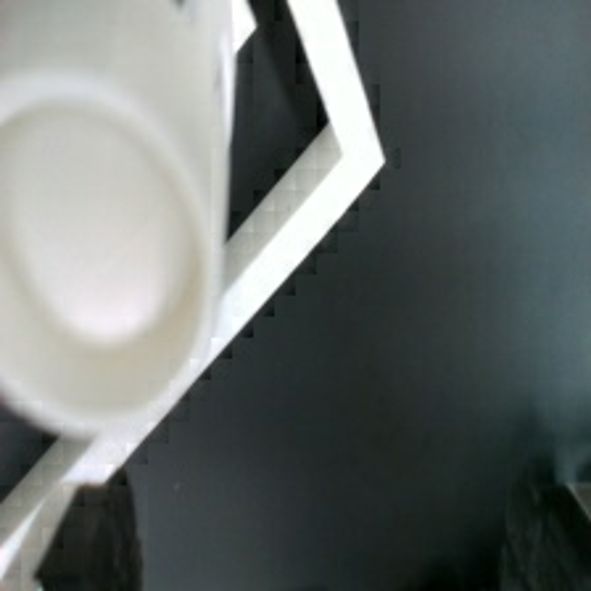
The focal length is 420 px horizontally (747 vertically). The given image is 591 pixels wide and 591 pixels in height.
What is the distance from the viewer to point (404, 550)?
462 millimetres

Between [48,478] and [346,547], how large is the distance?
0.278m

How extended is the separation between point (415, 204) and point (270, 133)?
0.384ft

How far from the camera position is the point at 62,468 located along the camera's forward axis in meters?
0.290

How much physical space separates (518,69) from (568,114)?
0.184ft

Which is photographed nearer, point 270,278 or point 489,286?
point 270,278

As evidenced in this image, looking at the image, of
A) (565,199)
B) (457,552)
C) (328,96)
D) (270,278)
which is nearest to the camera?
(328,96)

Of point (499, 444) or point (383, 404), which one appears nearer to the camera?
point (383, 404)

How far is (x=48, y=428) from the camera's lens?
300 mm

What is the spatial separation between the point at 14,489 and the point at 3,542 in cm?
2.3

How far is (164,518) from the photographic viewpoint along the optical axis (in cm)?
36.3

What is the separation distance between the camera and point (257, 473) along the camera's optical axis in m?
0.370

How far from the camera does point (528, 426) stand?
43.9cm

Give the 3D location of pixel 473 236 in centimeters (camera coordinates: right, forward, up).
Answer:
(14.0, 33.7, 2.5)

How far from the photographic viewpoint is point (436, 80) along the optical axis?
11.18 inches

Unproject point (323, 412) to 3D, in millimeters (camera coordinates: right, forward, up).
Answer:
(21, 365, -60)

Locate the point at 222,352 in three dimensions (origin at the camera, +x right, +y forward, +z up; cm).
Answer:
(-5.9, 31.9, -2.6)

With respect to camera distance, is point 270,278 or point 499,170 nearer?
point 270,278

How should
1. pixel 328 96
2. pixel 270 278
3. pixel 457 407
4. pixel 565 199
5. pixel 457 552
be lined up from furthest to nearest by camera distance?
pixel 457 552 → pixel 457 407 → pixel 565 199 → pixel 270 278 → pixel 328 96

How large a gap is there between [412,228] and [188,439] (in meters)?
0.203

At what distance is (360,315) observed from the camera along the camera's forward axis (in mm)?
338

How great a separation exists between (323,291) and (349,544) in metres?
0.190

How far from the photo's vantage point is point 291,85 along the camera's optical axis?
26.3 cm
